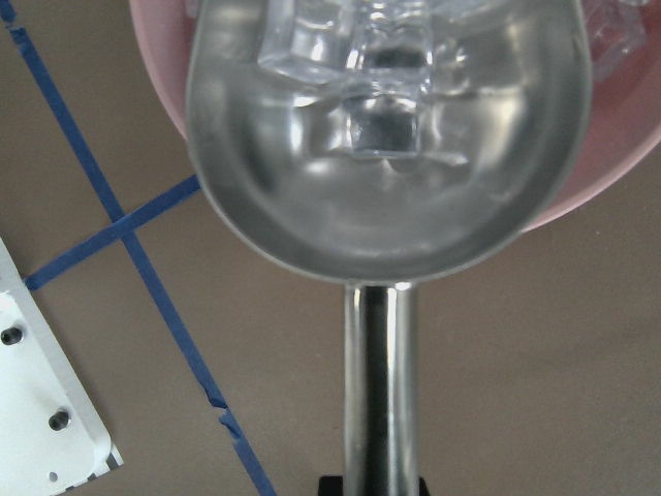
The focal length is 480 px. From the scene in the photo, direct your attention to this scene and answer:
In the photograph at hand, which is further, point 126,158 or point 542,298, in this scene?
point 126,158

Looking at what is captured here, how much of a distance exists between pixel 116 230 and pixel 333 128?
0.205m

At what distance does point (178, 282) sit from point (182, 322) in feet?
0.082

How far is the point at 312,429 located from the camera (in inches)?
11.11

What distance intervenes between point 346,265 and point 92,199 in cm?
23.3

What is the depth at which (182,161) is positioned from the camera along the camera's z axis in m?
0.276

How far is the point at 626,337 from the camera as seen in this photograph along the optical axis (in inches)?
9.65

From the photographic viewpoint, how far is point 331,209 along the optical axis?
0.415 ft

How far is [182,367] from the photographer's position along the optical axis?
0.293 metres

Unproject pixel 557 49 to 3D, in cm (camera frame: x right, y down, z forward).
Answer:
(5.6, -4.9, 11.7)

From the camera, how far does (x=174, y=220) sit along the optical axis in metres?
0.281

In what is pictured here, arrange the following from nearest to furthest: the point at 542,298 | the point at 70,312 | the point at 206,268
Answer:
1. the point at 542,298
2. the point at 206,268
3. the point at 70,312

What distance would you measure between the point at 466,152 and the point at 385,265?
4.2 cm

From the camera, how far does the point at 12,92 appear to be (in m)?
0.290

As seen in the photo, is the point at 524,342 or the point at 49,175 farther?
the point at 49,175

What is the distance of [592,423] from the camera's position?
0.253 metres

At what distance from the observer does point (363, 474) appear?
104 millimetres

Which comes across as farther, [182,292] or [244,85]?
[182,292]

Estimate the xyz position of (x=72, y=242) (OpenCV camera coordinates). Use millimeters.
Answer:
(-161, -3, 296)

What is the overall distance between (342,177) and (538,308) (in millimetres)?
168

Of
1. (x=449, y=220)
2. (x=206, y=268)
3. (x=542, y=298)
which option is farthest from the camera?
(x=206, y=268)

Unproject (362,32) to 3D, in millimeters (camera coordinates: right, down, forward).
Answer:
(9, -62, 137)

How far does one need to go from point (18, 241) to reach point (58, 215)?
35mm
